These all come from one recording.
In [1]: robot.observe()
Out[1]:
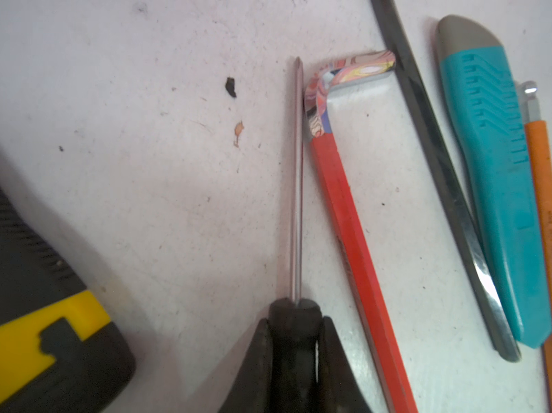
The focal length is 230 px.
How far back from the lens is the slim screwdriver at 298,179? 102 millimeters
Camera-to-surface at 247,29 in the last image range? 106 millimeters
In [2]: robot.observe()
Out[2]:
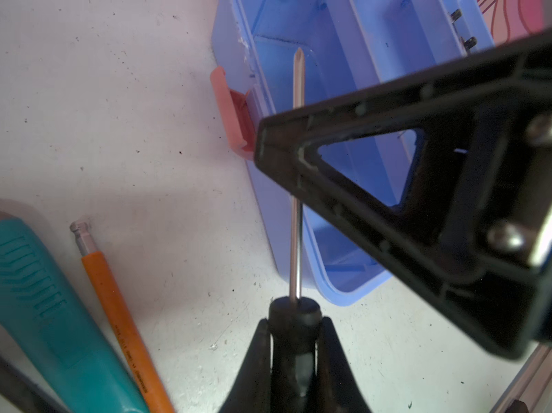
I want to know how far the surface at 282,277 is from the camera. 209 millimeters
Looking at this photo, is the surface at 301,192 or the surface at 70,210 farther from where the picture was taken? the surface at 70,210
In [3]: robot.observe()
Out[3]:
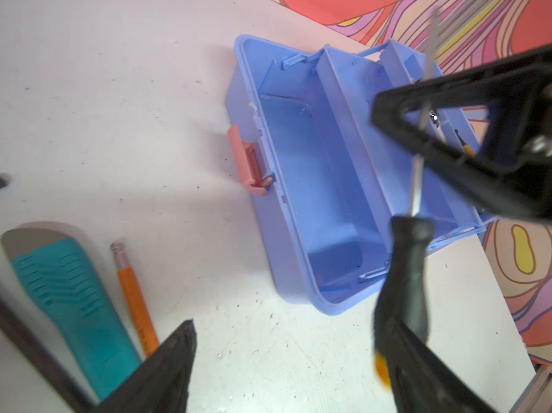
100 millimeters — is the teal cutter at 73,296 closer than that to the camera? nope
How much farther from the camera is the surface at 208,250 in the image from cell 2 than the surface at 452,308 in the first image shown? 80 millimeters
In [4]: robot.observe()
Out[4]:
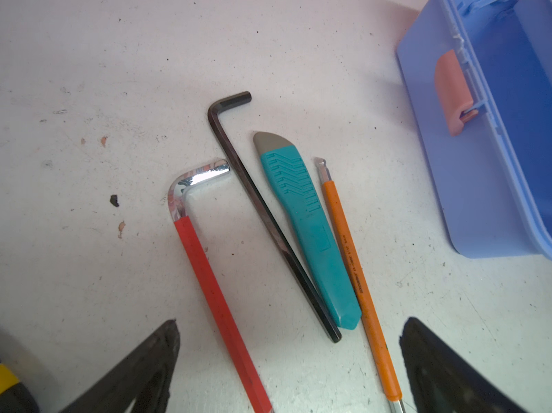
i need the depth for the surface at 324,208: 199 millimeters
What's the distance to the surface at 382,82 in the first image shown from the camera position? 113 millimeters
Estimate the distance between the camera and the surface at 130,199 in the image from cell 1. 96 millimeters
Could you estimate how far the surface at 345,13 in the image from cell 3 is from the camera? 502 millimeters
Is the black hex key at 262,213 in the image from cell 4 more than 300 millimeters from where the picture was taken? nope
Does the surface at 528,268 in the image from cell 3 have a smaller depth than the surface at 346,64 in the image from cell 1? nope
